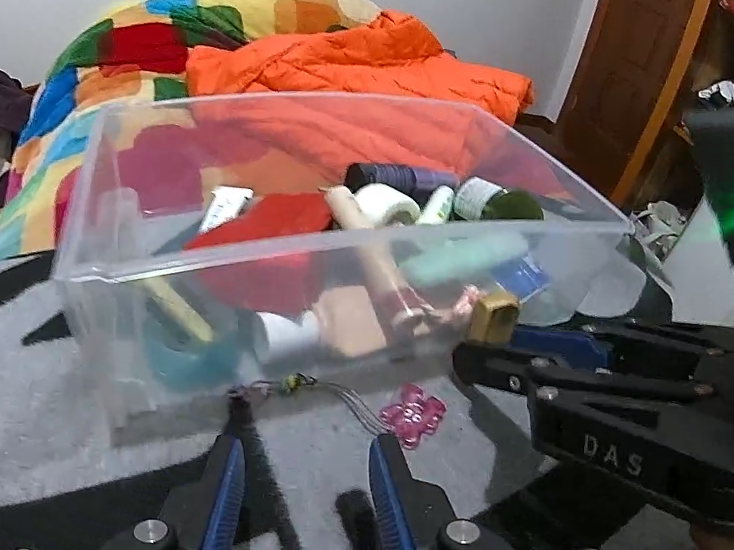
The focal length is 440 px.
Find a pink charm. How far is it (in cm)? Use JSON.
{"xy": [413, 412], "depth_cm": 17.6}
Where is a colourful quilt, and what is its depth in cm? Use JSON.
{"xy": [235, 21], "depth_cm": 67.8}
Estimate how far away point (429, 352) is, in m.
0.202
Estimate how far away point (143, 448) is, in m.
0.157
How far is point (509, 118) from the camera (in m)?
0.506
